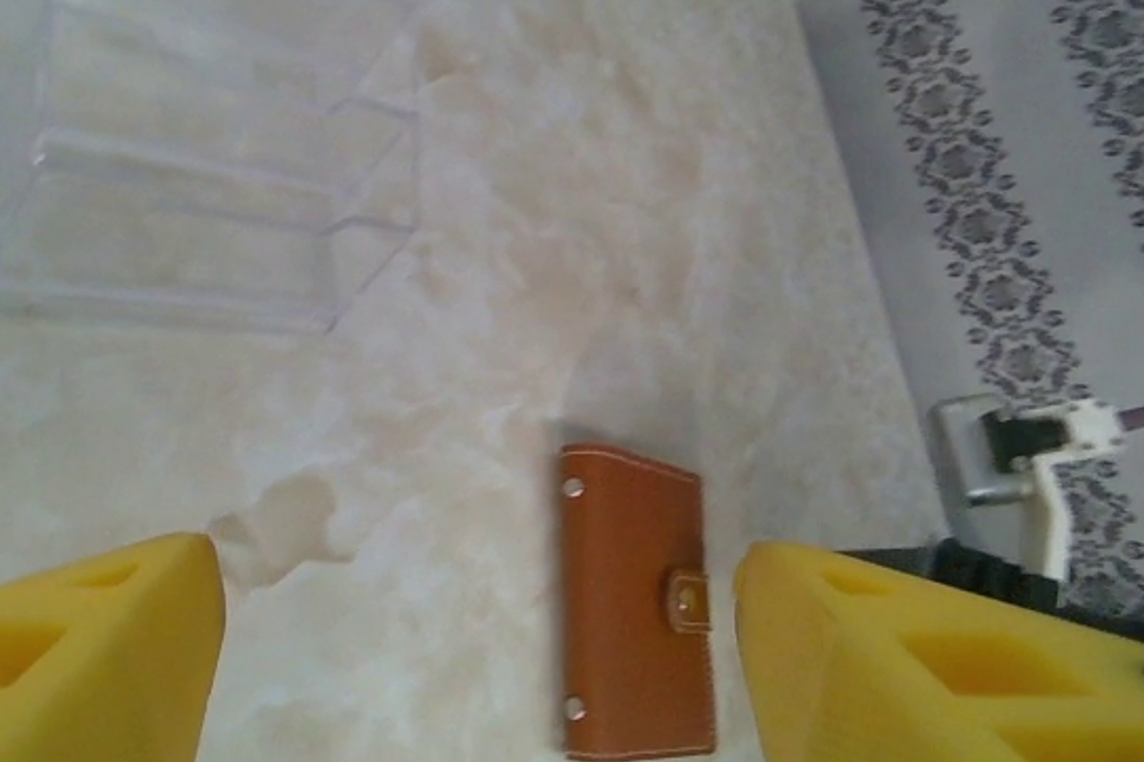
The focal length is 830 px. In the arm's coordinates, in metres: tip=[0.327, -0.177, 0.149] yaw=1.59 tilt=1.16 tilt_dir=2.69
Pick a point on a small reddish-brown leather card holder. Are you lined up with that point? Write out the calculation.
Small reddish-brown leather card holder: pixel (636, 585)
Where the gripper would land, going straight down: (19, 642)
Offset right in the picture ~ 0.197 m
Offset up in the picture ~ 0.031 m
Picture right, in the arm's axes = (cos(yaw), sin(yaw)) = (cos(1.59), sin(1.59)) = (-0.019, 1.000)
Picture up, in the arm's axes = (-sin(yaw), cos(yaw)) = (-1.000, -0.019)
Move = offset right * picture right + offset up * picture up = 0.197 * (-0.019, 1.000) + 0.031 * (-1.000, -0.019) = (-0.035, 0.196) m
New position = tip + move = (0.327, -0.177) + (-0.035, 0.196) = (0.292, 0.019) m
Length of the move = sqrt((-0.035)**2 + 0.196**2) = 0.199 m
Lined up (within 0.02 m)? 0.199 >= 0.02, so no
